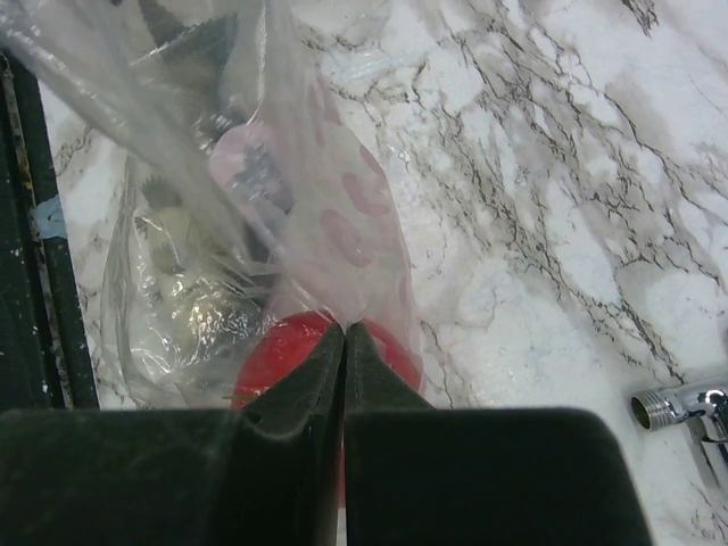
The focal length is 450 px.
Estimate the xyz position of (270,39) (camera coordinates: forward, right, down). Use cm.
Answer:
(26.0, -5.7, -13.9)

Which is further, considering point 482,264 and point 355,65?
point 355,65

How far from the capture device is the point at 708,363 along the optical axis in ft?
0.765

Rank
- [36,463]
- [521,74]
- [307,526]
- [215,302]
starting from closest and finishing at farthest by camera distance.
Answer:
1. [36,463]
2. [307,526]
3. [215,302]
4. [521,74]

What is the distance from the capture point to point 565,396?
23.7cm

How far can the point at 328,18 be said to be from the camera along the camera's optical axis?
0.931ft

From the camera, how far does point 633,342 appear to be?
0.782ft

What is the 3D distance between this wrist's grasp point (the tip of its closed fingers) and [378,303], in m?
0.090

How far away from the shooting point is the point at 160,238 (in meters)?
0.255

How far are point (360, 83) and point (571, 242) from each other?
158 millimetres

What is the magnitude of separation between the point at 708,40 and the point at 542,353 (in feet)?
0.687

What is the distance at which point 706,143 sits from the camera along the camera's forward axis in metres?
0.251

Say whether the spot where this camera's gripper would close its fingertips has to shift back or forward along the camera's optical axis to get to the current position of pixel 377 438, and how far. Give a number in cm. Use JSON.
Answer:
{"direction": "back", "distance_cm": 11.6}

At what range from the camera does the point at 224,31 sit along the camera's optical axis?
0.258 metres

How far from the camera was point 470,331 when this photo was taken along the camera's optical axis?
0.247 metres

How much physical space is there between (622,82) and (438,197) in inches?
5.08

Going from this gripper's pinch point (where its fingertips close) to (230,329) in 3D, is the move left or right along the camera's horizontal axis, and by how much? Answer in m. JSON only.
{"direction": "left", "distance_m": 0.067}

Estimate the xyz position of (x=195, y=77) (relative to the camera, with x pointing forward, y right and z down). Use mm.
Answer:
(256, -99, -114)

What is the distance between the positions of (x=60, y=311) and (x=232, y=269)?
12.5 centimetres

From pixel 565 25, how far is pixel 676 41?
6.4cm

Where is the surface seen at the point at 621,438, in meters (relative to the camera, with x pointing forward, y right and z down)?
(0.232, 0.134, 0.085)

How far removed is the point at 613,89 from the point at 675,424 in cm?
19.1

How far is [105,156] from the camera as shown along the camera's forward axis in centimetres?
28.4

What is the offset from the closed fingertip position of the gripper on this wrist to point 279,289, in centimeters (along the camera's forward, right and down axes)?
(8.6, -4.0, -1.2)

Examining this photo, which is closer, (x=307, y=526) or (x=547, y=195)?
(x=307, y=526)

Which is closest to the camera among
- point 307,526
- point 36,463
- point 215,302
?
point 36,463
